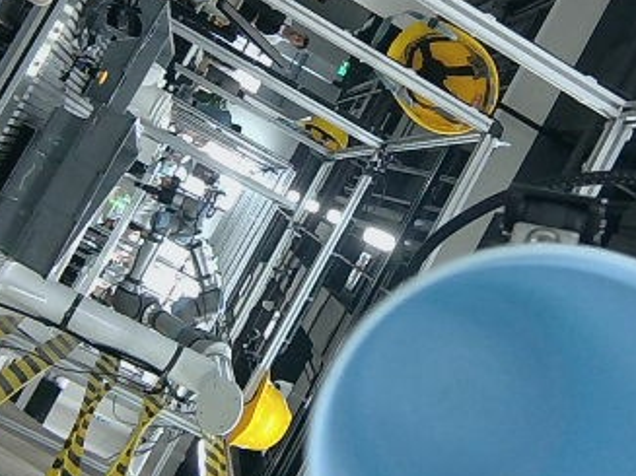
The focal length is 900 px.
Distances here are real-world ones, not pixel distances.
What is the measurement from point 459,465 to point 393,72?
65.22 inches

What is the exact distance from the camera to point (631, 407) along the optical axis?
0.239 m

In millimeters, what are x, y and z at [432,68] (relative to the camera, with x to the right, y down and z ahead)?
(254, -375, 1975)

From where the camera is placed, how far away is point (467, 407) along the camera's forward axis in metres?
0.264

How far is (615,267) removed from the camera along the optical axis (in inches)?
8.47

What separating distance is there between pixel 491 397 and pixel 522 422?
0.037 ft

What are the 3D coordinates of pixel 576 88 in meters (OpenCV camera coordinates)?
(0.389, -0.225, 1.337)

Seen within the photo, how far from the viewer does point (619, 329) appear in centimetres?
23.7

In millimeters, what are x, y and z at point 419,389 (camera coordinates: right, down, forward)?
(29, 44, 263)

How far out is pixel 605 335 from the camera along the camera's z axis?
0.242m

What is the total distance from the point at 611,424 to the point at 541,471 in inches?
0.96

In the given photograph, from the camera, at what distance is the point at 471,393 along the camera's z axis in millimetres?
265

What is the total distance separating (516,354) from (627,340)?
3.5 centimetres

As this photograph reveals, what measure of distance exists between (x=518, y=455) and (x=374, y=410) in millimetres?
43

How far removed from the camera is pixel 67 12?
182.7 centimetres

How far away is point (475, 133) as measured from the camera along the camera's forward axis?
200.1 cm

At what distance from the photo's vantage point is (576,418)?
0.253 m
